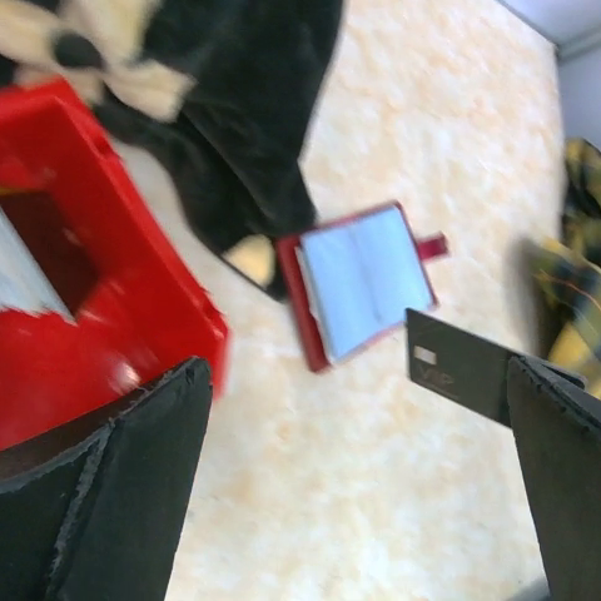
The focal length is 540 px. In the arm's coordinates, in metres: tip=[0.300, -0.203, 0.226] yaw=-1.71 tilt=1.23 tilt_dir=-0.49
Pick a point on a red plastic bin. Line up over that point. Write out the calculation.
Red plastic bin: at (40, 368)
Where the gripper would land: (93, 394)
Error right in the picture ≈ -0.028 m
Error up in the picture ≈ 0.012 m
Picture right, in the arm's axes = (cos(yaw), sin(yaw)) = (cos(-1.71), sin(-1.71)) = (-0.139, -0.990)
Picture up, in the arm's axes = (-sin(yaw), cos(yaw)) = (0.990, -0.139)
Move = error right * picture right + error up * picture up = -0.028 * (-0.139, -0.990) + 0.012 * (0.990, -0.139) = (0.016, 0.026) m
Target = tip + move = (0.300, -0.203) + (0.016, 0.026) = (0.316, -0.177) m
Length of the move = sqrt(0.016^2 + 0.026^2) = 0.031 m
Lined up before the move (within 0.02 m)? 0.031 >= 0.02, so no
